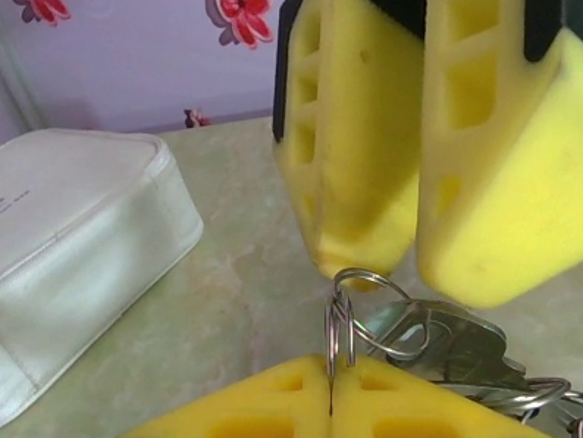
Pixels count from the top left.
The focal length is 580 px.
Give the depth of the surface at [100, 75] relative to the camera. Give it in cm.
80.3 centimeters, roughly.

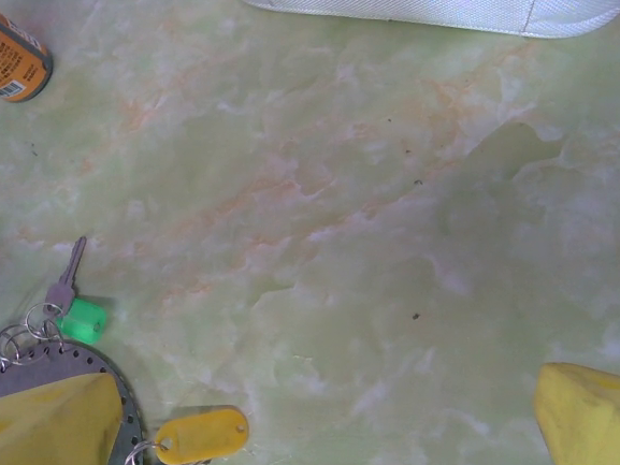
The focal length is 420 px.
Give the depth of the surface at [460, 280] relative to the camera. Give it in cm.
21.0 centimeters, roughly.

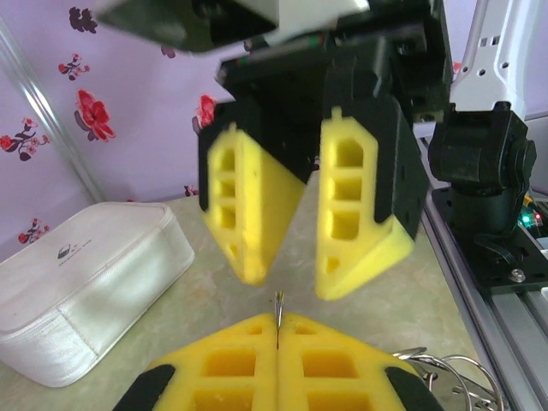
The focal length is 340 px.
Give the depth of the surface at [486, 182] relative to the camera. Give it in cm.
32.2 centimeters, roughly.

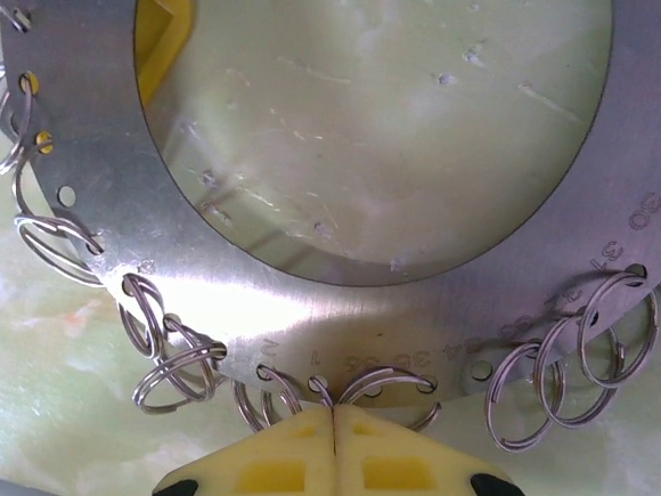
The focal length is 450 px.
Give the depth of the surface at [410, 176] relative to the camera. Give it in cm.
9.1 centimeters, roughly.

